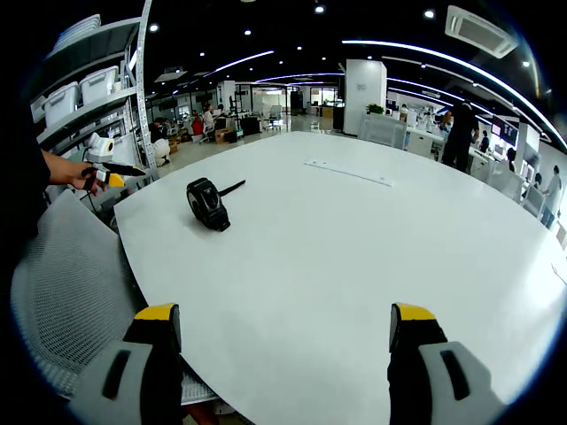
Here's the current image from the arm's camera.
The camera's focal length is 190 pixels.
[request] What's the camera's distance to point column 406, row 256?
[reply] It's 0.260 m away.
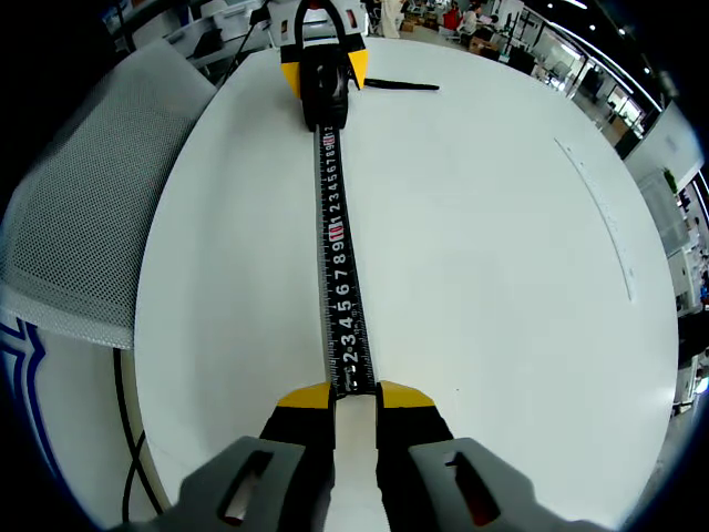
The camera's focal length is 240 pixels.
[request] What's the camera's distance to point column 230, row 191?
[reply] It's 0.176 m away.
